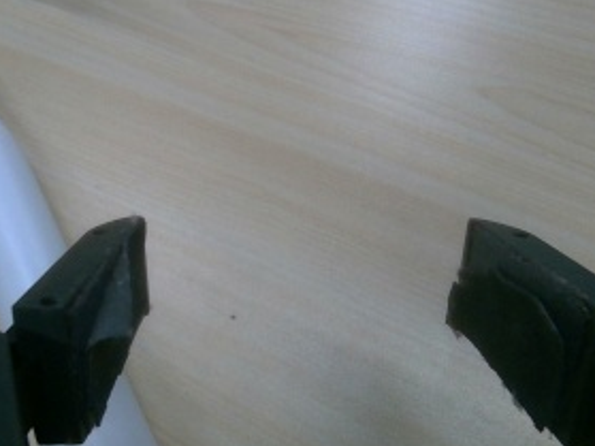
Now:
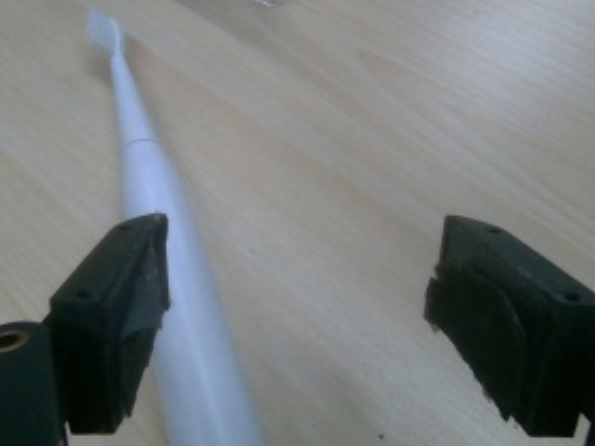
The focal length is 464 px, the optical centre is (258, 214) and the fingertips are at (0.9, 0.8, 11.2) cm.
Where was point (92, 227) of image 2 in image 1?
out of view
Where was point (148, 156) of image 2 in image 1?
out of view
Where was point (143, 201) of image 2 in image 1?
out of view
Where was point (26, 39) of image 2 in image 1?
out of view
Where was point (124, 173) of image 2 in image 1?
out of view
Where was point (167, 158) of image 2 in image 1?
[0, 121]
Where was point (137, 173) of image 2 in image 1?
out of view
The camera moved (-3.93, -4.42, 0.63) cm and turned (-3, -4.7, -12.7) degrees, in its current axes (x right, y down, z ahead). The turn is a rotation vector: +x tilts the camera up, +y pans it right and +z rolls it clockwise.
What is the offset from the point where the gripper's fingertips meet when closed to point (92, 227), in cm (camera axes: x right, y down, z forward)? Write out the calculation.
Match in image 1: out of view, so can't triangulate
Estimated depth ≈ 17.6 cm
Right of the camera = (x - centre x) × depth / focal length = (92 - 258) × 17.6 / 464 = -6.3 cm
Down from the camera = (y - centre y) × depth / focal length = (227 - 214) × 17.6 / 464 = 0.5 cm
Offset = (right, down, depth) - fingertips = (-6.3, 0.5, 17.6) - (0.9, 0.8, 11.2) = (-7.2, -0.3, 6.4) cm
Is that point where the fingertips would close? no
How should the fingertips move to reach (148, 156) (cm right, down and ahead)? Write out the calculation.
Match in image 1: out of view, so can't triangulate
Estimated depth ≈ 17.3 cm
Right of the camera = (x - centre x) × depth / focal length = (148 - 258) × 17.3 / 464 = -4.1 cm
Down from the camera = (y - centre y) × depth / focal length = (156 - 214) × 17.3 / 464 = -2.2 cm
Offset = (right, down, depth) - fingertips = (-4.1, -2.2, 17.3) - (0.9, 0.8, 11.2) = (-5.0, -3.0, 6.1) cm
Is that point where the fingertips would close? no
